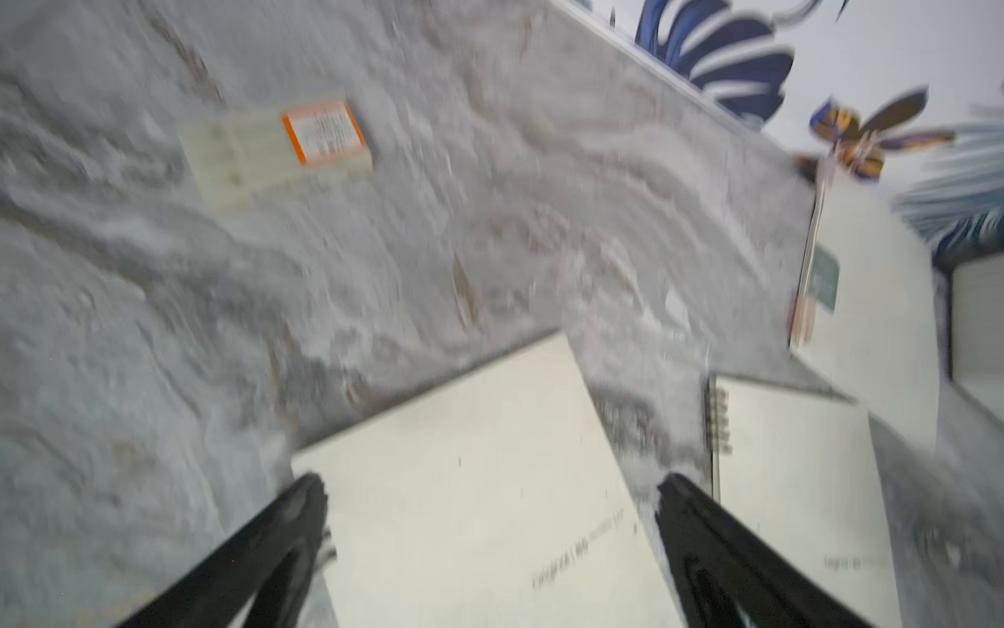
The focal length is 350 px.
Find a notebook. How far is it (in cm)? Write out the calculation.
Position in the image: (486, 528)
Edges: (330, 598), (622, 479)
Size in pixels = sqrt((622 - 330)^2 + (598 - 479)^2) = 315 px
True size ≈ 19.0 cm
Distance = focal length * true size / size in pixels = 350 * 19.0 / 315 = 21.1 cm
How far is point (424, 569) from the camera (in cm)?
20.0
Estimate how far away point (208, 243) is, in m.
0.205
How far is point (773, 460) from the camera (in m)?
0.296
